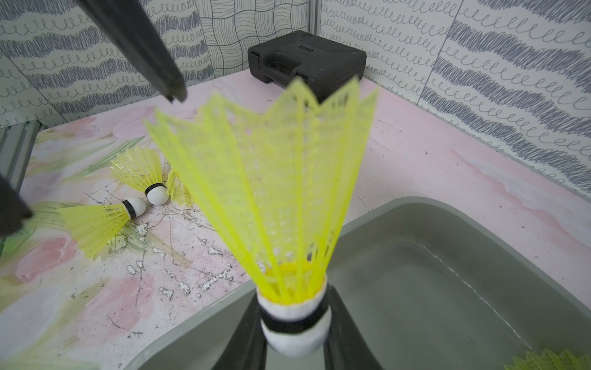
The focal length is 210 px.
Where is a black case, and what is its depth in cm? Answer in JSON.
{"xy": [300, 54], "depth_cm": 47.0}
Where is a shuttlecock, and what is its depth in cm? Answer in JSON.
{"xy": [136, 168], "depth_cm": 29.2}
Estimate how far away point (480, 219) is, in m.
0.278
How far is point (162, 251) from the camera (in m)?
0.260
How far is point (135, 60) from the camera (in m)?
0.063
